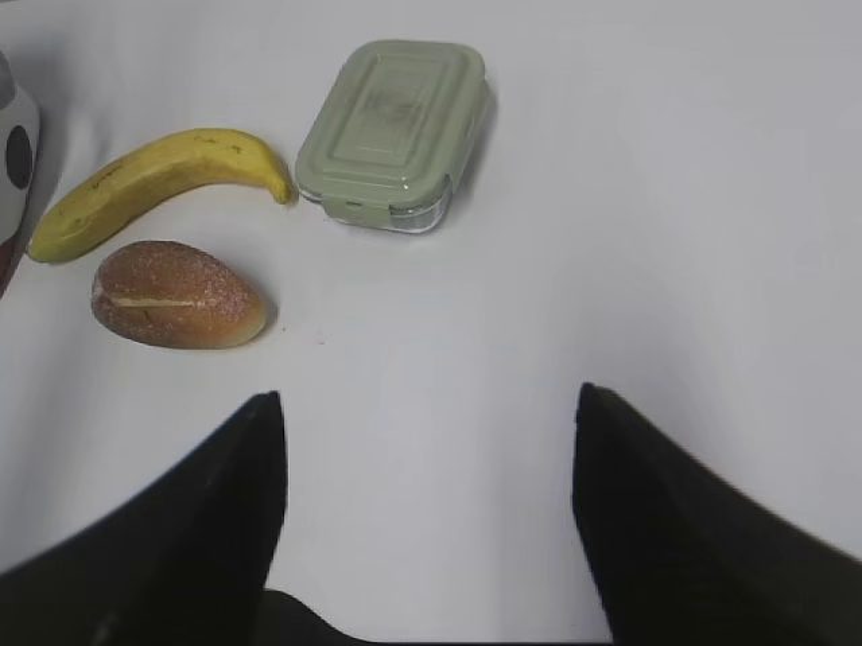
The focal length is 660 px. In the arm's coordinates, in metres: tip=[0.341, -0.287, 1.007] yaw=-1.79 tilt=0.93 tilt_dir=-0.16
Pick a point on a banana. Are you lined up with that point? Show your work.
Banana: at (150, 182)
Going straight down, the gripper lands at: (464, 580)
Offset right in the picture ≈ -0.213 m
Offset up in the picture ≈ 0.270 m
Picture right, in the arm's axes = (cos(yaw), sin(yaw)) = (cos(-1.79), sin(-1.79)) = (-0.217, -0.976)
Picture up, in the arm's axes = (-sin(yaw), cos(yaw)) = (0.976, -0.217)
Move = offset right × picture right + offset up × picture up = -0.213 × (-0.217, -0.976) + 0.270 × (0.976, -0.217) = (0.310, 0.149) m
Goal = tip + move = (0.341, -0.287) + (0.310, 0.149) = (0.651, -0.138) m
Distance to move = √(0.310² + 0.149²) = 0.344 m
Lined up (within 0.02 m)? 0.344 ≥ 0.02, so no
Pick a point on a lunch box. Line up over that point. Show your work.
Lunch box: at (392, 132)
Going straight down, the gripper lands at: (464, 580)
Offset right in the picture ≈ -0.032 m
Offset up in the picture ≈ 0.254 m
Picture right, in the arm's axes = (cos(yaw), sin(yaw)) = (cos(-1.79), sin(-1.79)) = (-0.217, -0.976)
Picture up, in the arm's axes = (-sin(yaw), cos(yaw)) = (0.976, -0.217)
Move = offset right × picture right + offset up × picture up = -0.032 × (-0.217, -0.976) + 0.254 × (0.976, -0.217) = (0.255, -0.024) m
Goal = tip + move = (0.341, -0.287) + (0.255, -0.024) = (0.596, -0.311) m
Distance to move = √(0.255² + (-0.024)²) = 0.256 m
Lined up to begin with (within 0.02 m)? 0.256 ≥ 0.02, so no
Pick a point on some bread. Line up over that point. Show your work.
Bread: at (177, 295)
Going straight down, the gripper lands at: (464, 580)
Offset right in the picture ≈ -0.157 m
Offset up in the picture ≈ 0.153 m
Picture right, in the arm's axes = (cos(yaw), sin(yaw)) = (cos(-1.79), sin(-1.79)) = (-0.217, -0.976)
Picture up, in the arm's axes = (-sin(yaw), cos(yaw)) = (0.976, -0.217)
Move = offset right × picture right + offset up × picture up = -0.157 × (-0.217, -0.976) + 0.153 × (0.976, -0.217) = (0.183, 0.120) m
Goal = tip + move = (0.341, -0.287) + (0.183, 0.120) = (0.524, -0.167) m
Distance to move = √(0.183² + 0.120²) = 0.219 m
Lined up to begin with (within 0.02 m)? 0.219 ≥ 0.02, so no
